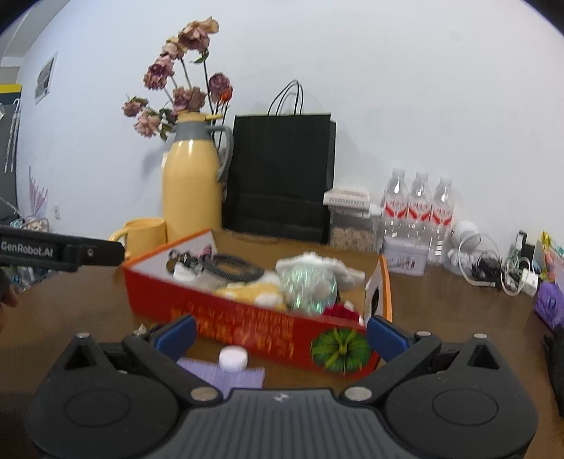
The small round white cap at (233, 358) and the flat purple cloth at (226, 374) are 20 millimeters apart.
The small round white cap measures 30 millimeters across.
